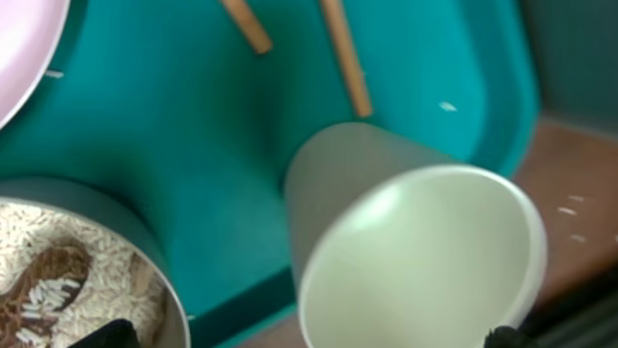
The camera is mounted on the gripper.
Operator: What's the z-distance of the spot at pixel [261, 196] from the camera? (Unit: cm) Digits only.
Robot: 20.3
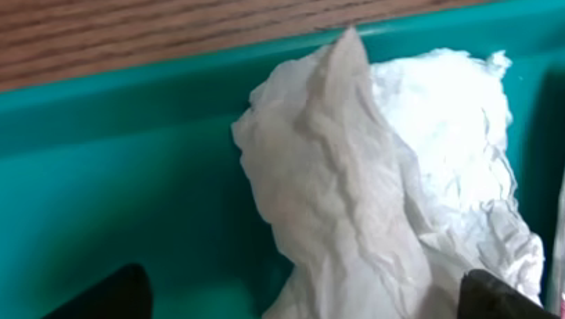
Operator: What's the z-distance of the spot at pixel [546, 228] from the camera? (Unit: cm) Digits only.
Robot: 12.9
